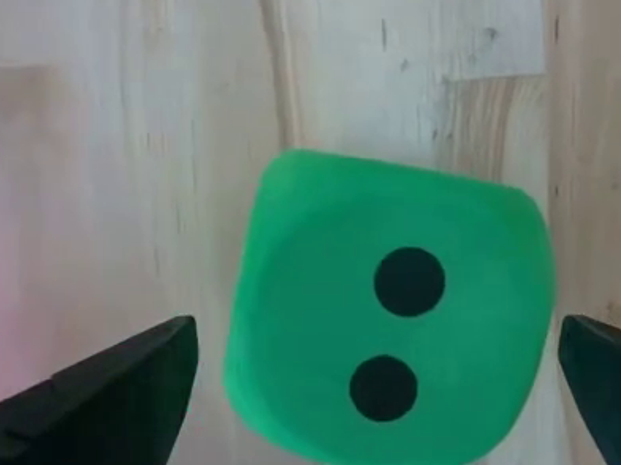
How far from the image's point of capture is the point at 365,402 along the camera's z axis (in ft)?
0.40

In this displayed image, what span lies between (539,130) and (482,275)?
9.9 cm

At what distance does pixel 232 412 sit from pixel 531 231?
0.14m

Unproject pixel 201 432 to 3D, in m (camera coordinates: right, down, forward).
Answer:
(-0.044, 0.082, 0.210)

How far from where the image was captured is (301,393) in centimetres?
12.3

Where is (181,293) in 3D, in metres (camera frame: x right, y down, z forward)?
(-0.050, 0.024, 0.203)

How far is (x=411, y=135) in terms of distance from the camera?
193 millimetres

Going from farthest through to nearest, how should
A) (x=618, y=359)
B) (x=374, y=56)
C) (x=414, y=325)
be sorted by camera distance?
(x=374, y=56) → (x=414, y=325) → (x=618, y=359)

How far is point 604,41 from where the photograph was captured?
0.612 feet

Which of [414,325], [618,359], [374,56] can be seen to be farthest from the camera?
[374,56]

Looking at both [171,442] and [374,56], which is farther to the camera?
[374,56]

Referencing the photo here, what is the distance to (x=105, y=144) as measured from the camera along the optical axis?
197mm

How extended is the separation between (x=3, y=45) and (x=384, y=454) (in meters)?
0.19

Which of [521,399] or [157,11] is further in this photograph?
[157,11]

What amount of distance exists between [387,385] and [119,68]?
15.0 cm

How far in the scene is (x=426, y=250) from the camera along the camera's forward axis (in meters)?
0.12

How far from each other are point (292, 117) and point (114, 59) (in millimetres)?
69

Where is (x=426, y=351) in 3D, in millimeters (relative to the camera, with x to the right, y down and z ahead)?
(28, 28, 120)

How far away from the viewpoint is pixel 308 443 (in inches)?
4.92

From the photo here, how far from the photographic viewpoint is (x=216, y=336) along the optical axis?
205 mm

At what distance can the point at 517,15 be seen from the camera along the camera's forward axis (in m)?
0.19

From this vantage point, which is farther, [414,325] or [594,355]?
[414,325]

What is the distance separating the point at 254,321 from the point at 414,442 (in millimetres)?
49
